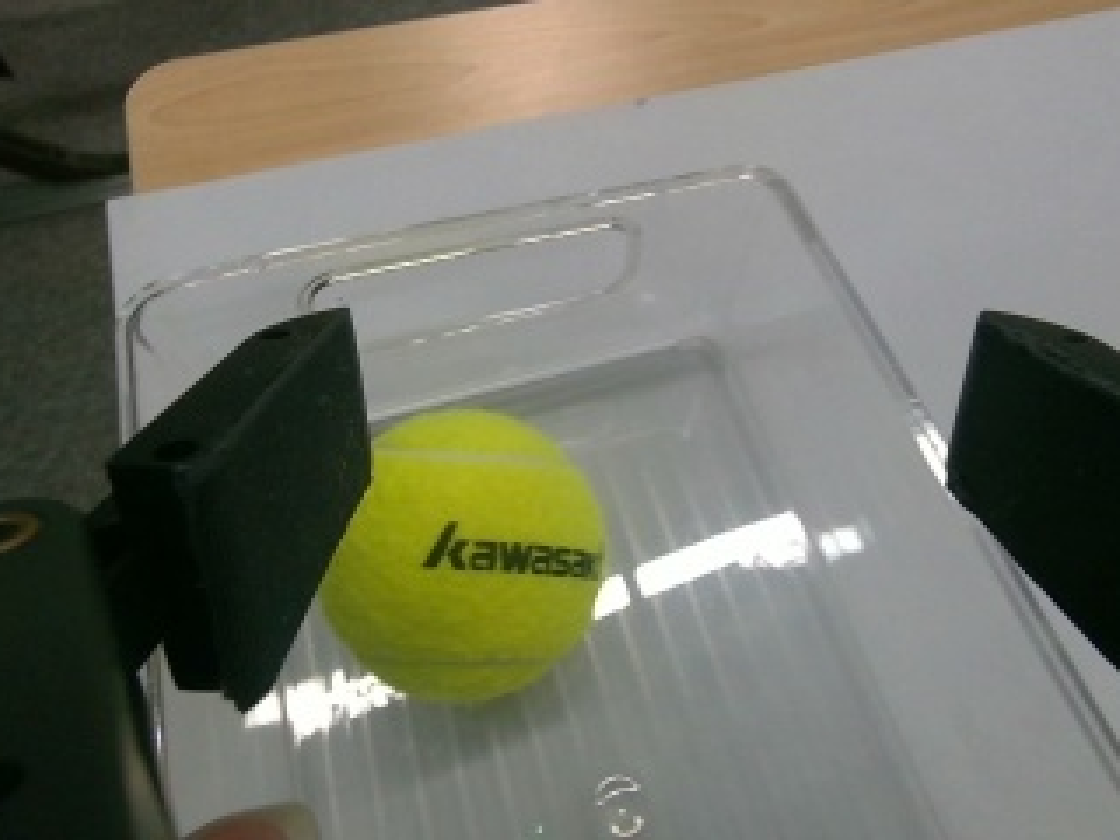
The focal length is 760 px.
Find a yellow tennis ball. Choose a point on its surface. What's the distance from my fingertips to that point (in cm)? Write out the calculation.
Where the fingertips would meet: at (645, 387), depth ≈ 10.8 cm
Yellow tennis ball: at (467, 568), depth ≈ 15.2 cm
Ahead = object depth - fingertip depth = 15.2 - 10.8 = 4.4 cm
Right of the fingertips ≈ -3.4 cm
Down from the fingertips ≈ 3.4 cm
Straight-line distance = √(ahead² + right² + down²) = √(4.4² + (-3.4)² + 3.4²) = 6.5 cm
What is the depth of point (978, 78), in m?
0.323
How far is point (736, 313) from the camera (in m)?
0.252
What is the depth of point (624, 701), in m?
0.194
